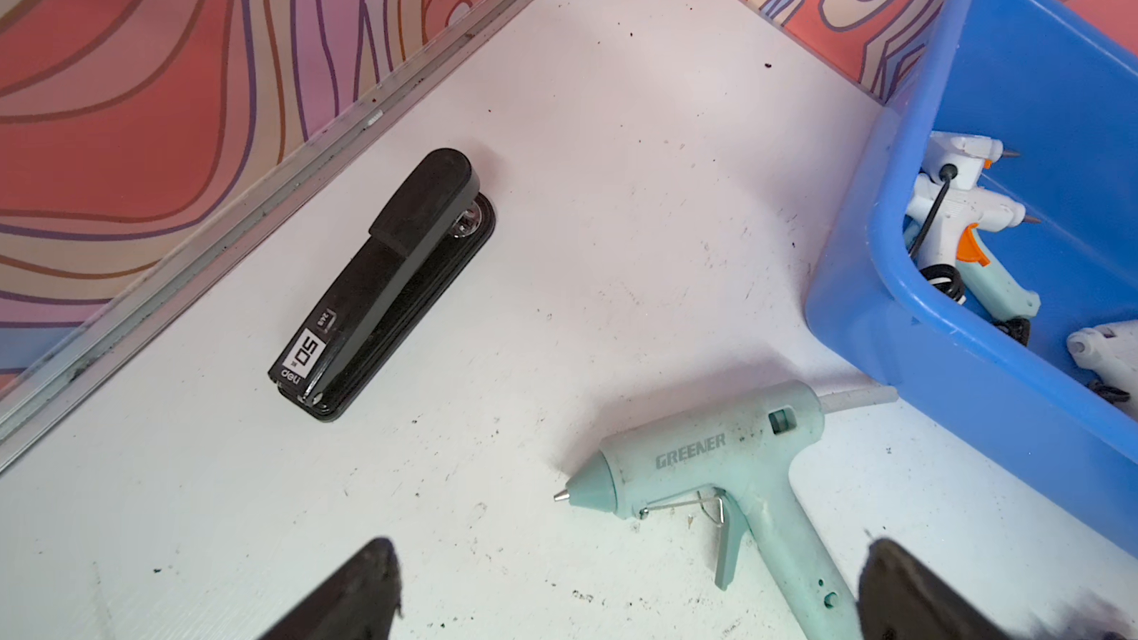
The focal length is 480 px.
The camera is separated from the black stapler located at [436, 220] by 25.8 centimetres.
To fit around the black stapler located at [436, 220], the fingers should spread 5.2 centimetres.
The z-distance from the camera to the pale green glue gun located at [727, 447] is 27.4 centimetres.
